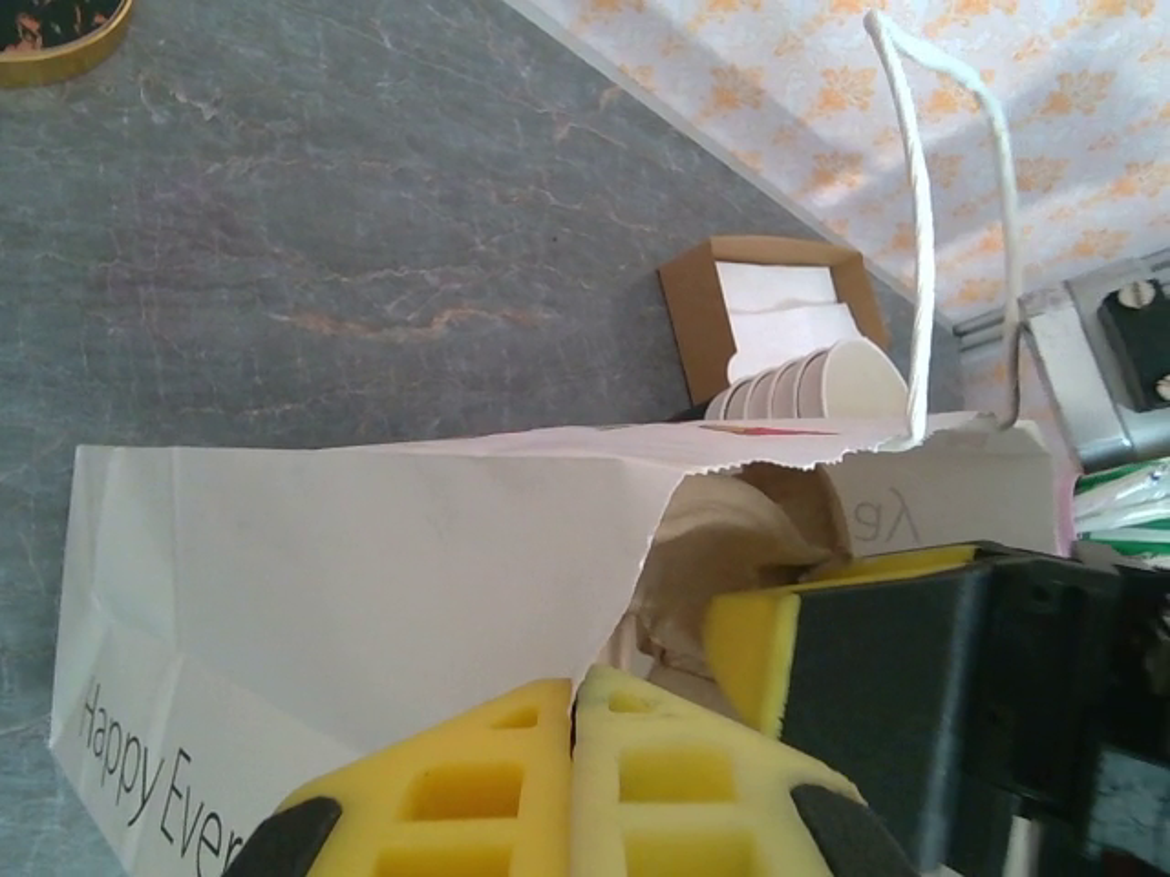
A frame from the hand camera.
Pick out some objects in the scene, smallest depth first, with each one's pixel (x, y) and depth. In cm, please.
1. yellow round bowl: [30, 66]; 31.9 cm
2. white paper cup: [854, 379]; 37.0 cm
3. white paper cup: [783, 393]; 37.1 cm
4. brown cardboard box: [701, 322]; 53.3 cm

